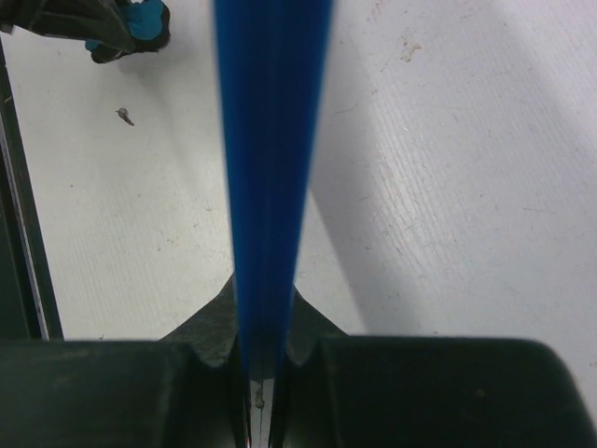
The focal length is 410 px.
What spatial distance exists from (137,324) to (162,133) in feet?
0.529

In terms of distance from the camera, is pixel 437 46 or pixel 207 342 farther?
pixel 437 46

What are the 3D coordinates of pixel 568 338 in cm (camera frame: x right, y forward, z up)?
(16.6, 26.1, -7.1)

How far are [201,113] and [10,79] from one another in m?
0.223

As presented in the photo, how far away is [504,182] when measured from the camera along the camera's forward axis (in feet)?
0.917

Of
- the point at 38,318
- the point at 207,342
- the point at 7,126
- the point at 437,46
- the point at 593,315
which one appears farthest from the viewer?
the point at 7,126

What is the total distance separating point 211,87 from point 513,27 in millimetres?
228

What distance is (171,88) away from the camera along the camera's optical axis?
0.343 metres

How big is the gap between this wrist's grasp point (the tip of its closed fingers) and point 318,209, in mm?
160

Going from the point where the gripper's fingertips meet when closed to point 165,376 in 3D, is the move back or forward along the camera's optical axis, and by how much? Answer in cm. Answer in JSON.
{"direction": "back", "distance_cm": 11.2}

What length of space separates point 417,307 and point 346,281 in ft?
0.165

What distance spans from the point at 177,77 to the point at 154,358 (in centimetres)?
34.9

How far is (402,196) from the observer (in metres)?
0.292

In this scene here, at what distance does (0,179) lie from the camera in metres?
0.372

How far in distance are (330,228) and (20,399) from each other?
0.899 ft

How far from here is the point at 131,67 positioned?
35.4cm

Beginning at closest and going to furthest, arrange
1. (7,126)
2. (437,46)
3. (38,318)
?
1. (437,46)
2. (38,318)
3. (7,126)

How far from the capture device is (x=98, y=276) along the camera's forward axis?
336 millimetres

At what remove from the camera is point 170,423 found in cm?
3.7

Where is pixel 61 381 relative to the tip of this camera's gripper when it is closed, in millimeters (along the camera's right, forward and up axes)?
(-4, -118, 5)

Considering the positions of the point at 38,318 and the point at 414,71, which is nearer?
the point at 414,71

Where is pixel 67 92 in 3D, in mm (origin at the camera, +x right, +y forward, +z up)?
(-220, 367, 125)

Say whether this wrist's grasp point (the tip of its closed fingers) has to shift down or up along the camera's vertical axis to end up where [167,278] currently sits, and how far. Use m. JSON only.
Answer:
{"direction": "down", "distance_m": 0.026}

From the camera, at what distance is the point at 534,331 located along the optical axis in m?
0.265

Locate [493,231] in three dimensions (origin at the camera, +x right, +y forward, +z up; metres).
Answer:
(0.128, 0.277, -0.005)

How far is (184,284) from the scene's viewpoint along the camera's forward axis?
318 millimetres
